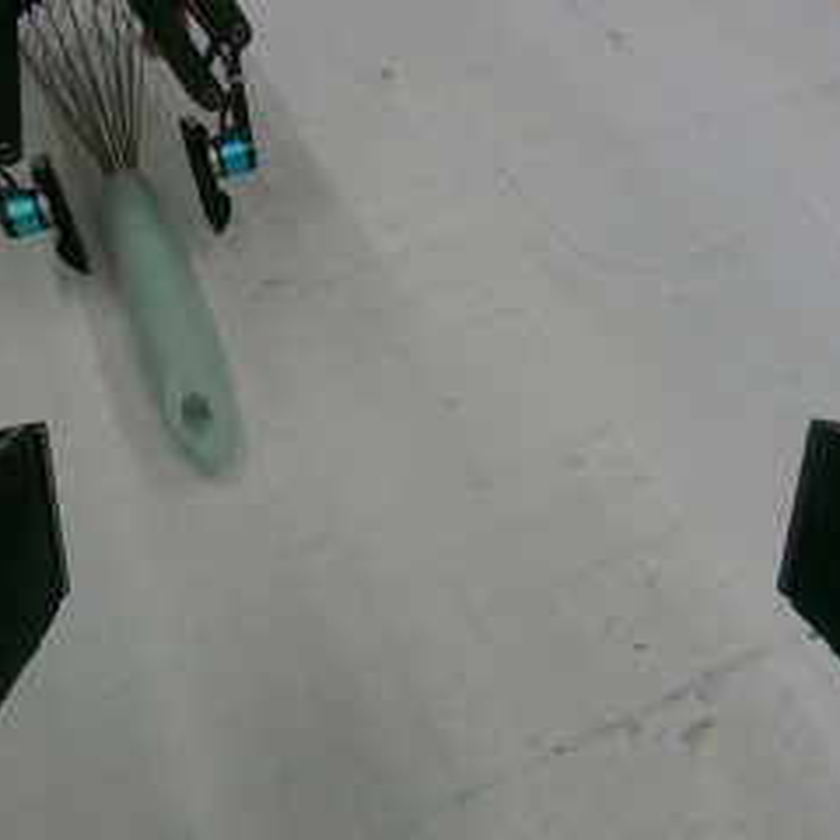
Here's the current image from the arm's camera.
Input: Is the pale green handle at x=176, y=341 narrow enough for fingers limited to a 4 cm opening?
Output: Yes.
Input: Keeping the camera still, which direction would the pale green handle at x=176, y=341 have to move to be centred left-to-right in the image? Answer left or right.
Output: Right.
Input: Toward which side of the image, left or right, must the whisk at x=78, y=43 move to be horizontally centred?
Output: Right.
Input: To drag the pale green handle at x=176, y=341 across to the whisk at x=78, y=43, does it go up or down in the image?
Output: Up.
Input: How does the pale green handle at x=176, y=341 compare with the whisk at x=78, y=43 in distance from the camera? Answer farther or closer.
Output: Closer.
